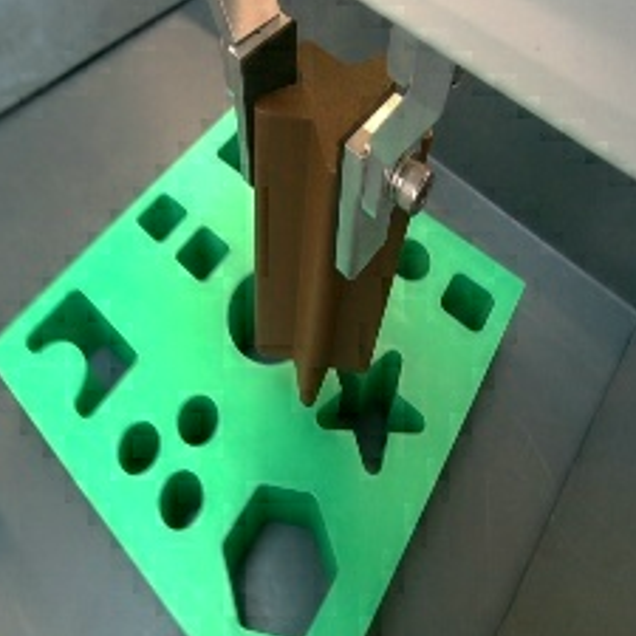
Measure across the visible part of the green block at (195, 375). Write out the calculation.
Physical size: about 24.1 cm
Edges: (36, 296), (428, 492)
Apparent size = sqrt((428 - 36)^2 + (492 - 296)^2) = 438 px
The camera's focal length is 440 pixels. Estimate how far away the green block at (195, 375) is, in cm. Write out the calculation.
Distance from the camera = focal length * physical size / apparent size = 440 * 24.1 / 438 = 24.2 cm
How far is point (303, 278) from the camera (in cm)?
16.2
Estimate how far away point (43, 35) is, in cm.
44.1
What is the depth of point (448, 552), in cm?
24.8
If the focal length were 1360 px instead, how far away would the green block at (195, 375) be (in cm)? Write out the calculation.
Distance from the camera = focal length * physical size / apparent size = 1360 * 24.1 / 438 = 74.8 cm
